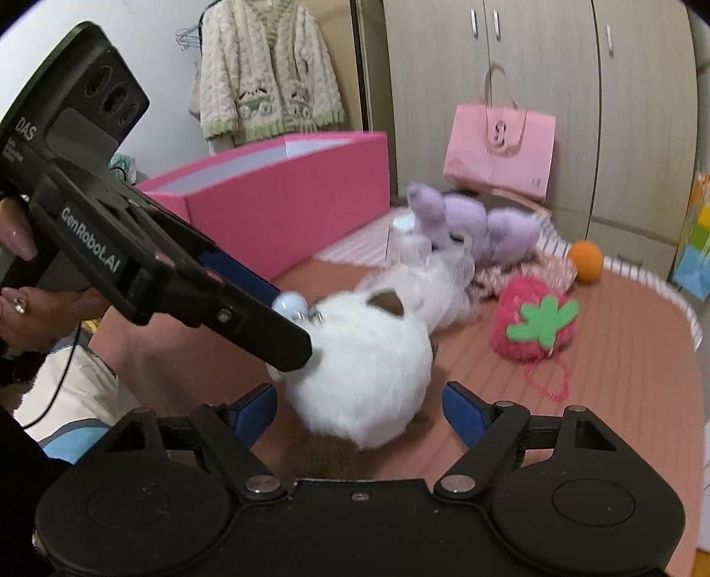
Q: Determine the additional camera distance of the spot at pixel 417,77 over the spot at pixel 155,337.
A: About 631 mm.
Q: Please tell me the depth of the spot at pixel 534,394 as seen from the camera.
A: The spot at pixel 534,394 sits about 180 mm away.
Q: In terms of depth, which comes first from the camera: the spot at pixel 144,282 or the spot at pixel 630,314?
A: The spot at pixel 144,282 is nearer.
Q: Checking: how far is the spot at pixel 601,335 from my camera right now?
A: Roughly 216 mm from the viewpoint.
Q: Does the camera see the pink box @ 283,195 from a shorter distance than the spot at pixel 196,75? Answer yes or no.
A: yes
Q: How far is it from the spot at pixel 155,337 over to the pink box @ 283,195?
A: I get 175 mm.
Q: What distance separates the spot at pixel 196,75 from the spot at pixel 534,394?
A: Somewhere around 1819 mm.
